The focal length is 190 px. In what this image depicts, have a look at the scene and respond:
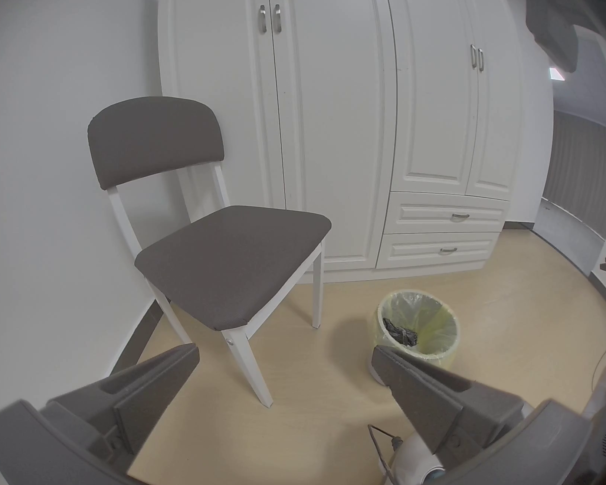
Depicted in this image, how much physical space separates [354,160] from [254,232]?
0.45 metres

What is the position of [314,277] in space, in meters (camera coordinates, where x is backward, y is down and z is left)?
(-0.584, 0.106, -0.036)

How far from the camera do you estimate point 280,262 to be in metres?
0.33

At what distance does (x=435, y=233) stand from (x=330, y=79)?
763 millimetres

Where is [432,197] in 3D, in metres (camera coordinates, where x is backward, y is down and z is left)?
(-0.716, -0.188, -0.537)

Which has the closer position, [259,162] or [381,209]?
[259,162]

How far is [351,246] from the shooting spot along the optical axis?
2.684ft

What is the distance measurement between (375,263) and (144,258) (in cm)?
87.2

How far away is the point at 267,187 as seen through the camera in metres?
0.67

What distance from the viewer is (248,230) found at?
1.432 feet

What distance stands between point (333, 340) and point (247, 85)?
35.74 inches

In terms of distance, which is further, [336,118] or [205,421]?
[336,118]

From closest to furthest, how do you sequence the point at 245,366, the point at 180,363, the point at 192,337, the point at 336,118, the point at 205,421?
1. the point at 180,363
2. the point at 245,366
3. the point at 205,421
4. the point at 336,118
5. the point at 192,337

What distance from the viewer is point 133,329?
1.698 feet

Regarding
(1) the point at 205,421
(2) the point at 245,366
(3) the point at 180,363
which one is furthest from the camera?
(1) the point at 205,421

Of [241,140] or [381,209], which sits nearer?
[241,140]

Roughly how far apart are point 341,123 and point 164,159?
21.25 inches

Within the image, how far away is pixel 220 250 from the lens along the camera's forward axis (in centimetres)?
36.3

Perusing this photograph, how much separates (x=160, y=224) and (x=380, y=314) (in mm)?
925

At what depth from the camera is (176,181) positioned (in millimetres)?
815

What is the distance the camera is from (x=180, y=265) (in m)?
0.32

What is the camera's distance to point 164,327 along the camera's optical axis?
649 millimetres

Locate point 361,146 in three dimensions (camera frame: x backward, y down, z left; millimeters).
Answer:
(-619, -330, -205)
